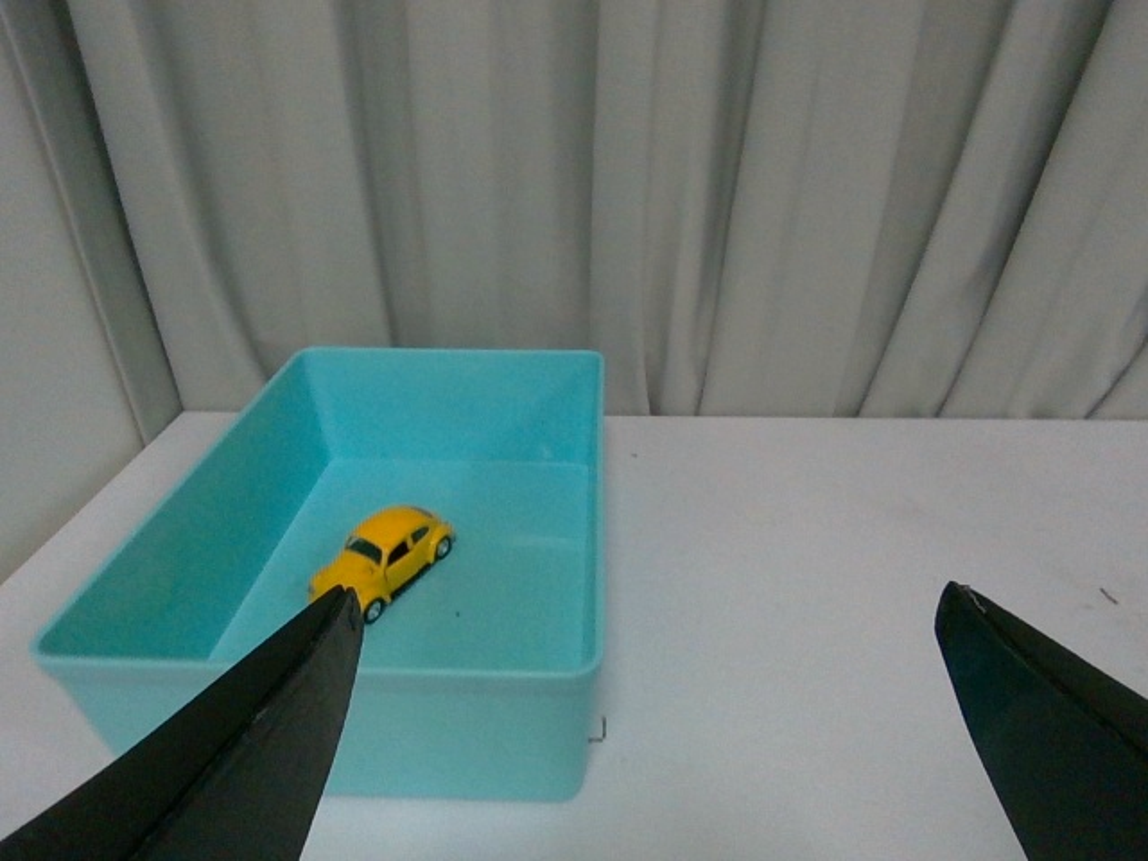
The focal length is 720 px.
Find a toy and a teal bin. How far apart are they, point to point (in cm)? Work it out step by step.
Toy: pixel (400, 539), depth: about 44.3 cm
Teal bin: pixel (524, 600), depth: about 45.4 cm
Gap in the image plane: about 8.6 cm
Depth gap = 45.4 - 44.3 = 1.1 cm
Straight-line distance = sqrt(gap in the image plane^2 + depth gap^2) = sqrt(8.6^2 + 1.1^2) = 8.7 cm
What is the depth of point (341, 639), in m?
0.09
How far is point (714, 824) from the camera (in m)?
0.34
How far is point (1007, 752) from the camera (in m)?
0.09
